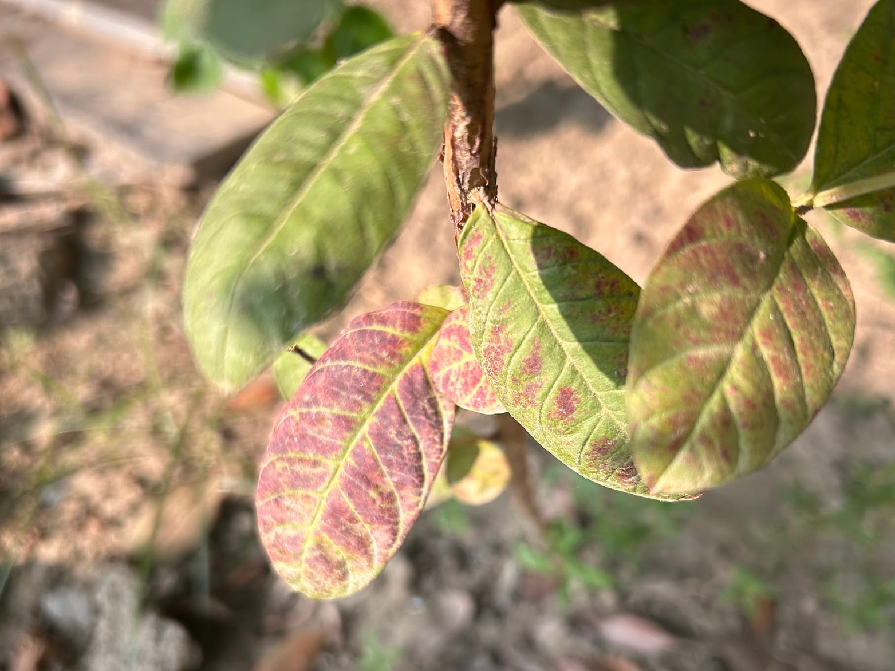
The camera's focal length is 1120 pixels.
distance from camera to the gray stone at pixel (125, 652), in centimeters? Roughly 58.5 centimeters from the viewpoint.
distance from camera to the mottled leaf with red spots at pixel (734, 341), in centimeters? Roughly 23.5 centimeters from the viewpoint.
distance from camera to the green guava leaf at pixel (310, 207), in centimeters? Roughly 23.4 centimeters from the viewpoint.
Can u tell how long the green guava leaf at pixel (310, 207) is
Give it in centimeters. About 8.5 centimeters.
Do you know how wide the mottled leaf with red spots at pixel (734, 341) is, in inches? The mottled leaf with red spots at pixel (734, 341): about 1.8 inches.
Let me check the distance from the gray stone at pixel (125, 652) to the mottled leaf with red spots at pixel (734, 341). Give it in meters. Estimated: 0.445 meters.
